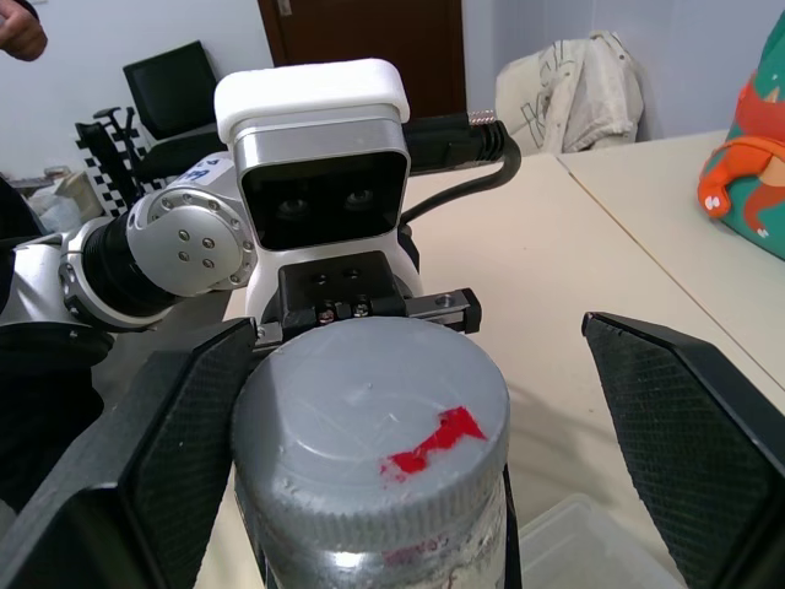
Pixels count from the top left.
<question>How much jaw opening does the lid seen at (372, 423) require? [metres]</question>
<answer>approximately 0.045m</answer>
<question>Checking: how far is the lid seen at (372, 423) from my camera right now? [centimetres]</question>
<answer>approximately 7.6cm</answer>
